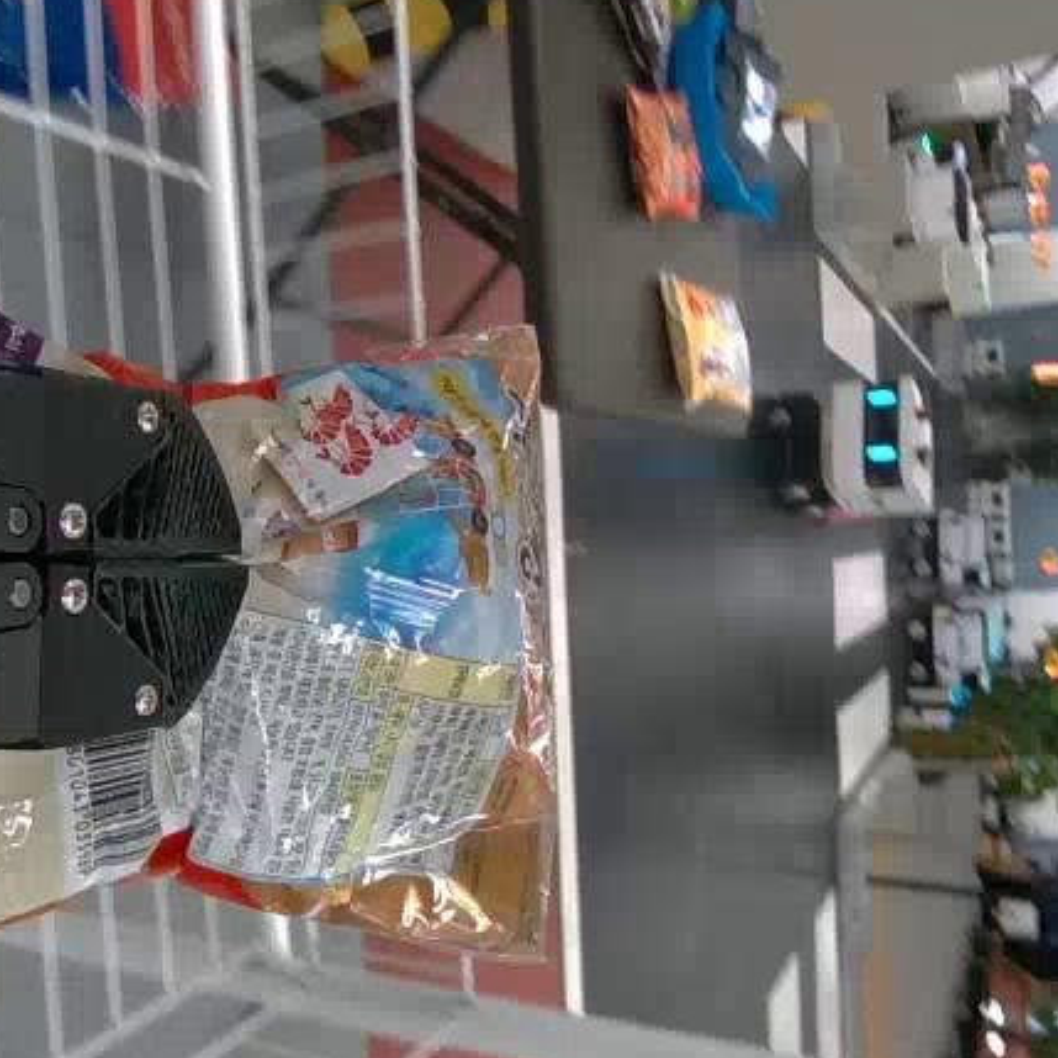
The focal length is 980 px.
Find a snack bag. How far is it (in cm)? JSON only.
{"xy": [659, 114], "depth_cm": 126.8}
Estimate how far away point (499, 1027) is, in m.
0.362
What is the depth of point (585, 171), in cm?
116.2
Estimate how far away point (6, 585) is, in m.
0.117
